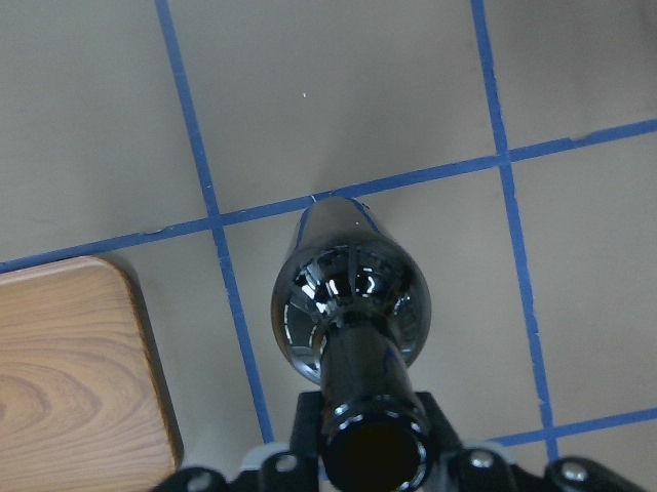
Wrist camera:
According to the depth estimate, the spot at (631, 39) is thirty-seven centimetres from the camera.
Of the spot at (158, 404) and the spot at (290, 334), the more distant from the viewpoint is the spot at (158, 404).
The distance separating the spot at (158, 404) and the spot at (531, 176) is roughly thirty-seven centimetres.
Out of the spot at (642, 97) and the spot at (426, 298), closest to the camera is the spot at (426, 298).
